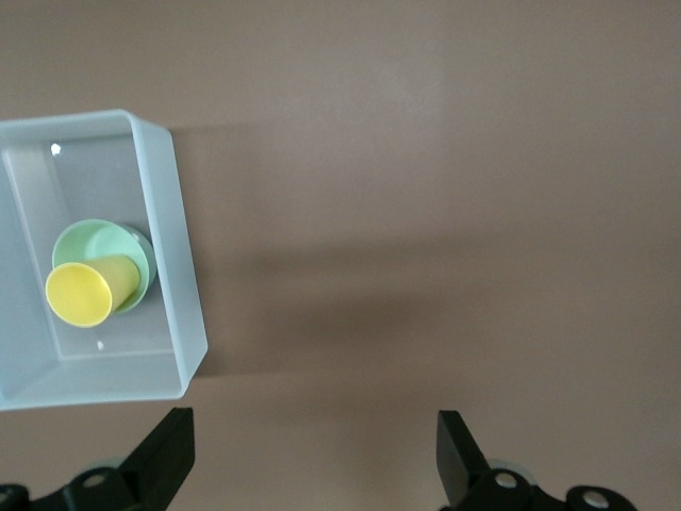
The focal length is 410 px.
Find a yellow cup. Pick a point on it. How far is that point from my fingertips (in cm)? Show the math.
Where the fingertips would meet: pixel (317, 416), depth: about 16.4 cm
Yellow cup: pixel (83, 292), depth: about 46.8 cm
Ahead = object depth - fingertip depth = 46.8 - 16.4 = 30.4 cm
Right of the fingertips: about -28.8 cm
Down from the fingertips: about -2.6 cm
Total distance = sqrt(ahead^2 + right^2 + down^2) = sqrt(30.4^2 + (-28.8)^2 + (-2.6)^2) = 42.0 cm
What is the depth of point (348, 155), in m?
0.511
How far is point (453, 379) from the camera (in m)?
0.576
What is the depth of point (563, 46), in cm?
47.5
